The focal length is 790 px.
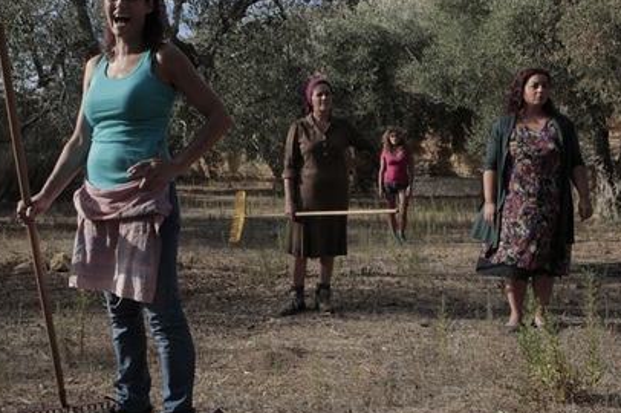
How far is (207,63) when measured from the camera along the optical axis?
10916 mm

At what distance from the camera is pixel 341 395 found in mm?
4087

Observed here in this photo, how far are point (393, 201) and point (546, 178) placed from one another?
20.5ft

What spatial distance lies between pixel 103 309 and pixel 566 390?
381 cm

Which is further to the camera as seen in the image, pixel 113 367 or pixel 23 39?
pixel 23 39

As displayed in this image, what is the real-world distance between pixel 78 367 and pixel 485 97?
10.2 m

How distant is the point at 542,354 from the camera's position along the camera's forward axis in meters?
3.73

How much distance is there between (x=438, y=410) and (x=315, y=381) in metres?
0.62

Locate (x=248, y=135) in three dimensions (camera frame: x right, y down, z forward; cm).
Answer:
(-103, -118, 1307)

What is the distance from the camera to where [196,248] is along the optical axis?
10234 mm

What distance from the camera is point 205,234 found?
11960mm

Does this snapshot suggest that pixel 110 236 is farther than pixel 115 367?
No

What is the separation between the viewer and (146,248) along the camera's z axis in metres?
3.02

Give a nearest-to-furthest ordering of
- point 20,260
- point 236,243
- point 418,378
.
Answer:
point 418,378 < point 20,260 < point 236,243

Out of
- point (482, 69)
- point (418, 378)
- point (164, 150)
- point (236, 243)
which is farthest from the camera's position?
point (482, 69)

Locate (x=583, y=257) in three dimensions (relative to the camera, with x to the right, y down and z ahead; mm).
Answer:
(3159, 591, 9096)

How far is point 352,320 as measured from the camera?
586 cm

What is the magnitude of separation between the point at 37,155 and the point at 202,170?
9.46 m

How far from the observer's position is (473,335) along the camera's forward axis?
17.3 ft

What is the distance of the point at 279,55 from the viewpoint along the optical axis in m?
11.8

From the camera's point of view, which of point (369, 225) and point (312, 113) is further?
point (369, 225)

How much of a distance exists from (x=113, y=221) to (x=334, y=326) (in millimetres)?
2831

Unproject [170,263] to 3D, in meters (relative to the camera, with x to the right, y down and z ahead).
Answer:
(-0.54, 0.22, 3.07)
